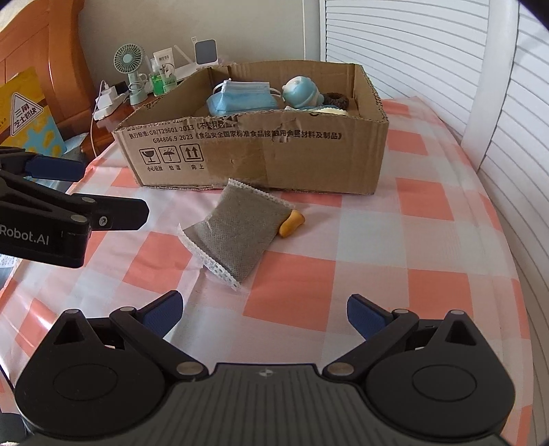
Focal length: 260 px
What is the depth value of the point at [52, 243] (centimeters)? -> Around 7.4 centimeters
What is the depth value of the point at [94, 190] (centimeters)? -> Around 27.3 centimeters
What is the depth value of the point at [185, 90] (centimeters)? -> Around 31.0 centimeters
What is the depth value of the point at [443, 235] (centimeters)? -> Around 18.0 centimeters
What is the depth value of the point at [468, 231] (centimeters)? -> Around 17.9 centimeters
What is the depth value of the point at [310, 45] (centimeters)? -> Around 76.3 centimeters
